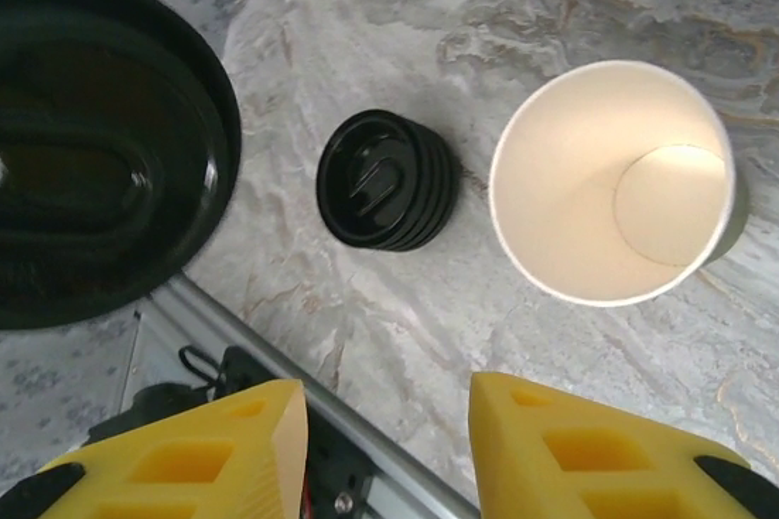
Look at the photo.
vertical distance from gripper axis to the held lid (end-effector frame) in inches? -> Up: 1.2 in.
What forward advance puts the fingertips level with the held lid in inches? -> Around 1.6 in.
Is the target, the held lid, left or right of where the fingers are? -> Left.
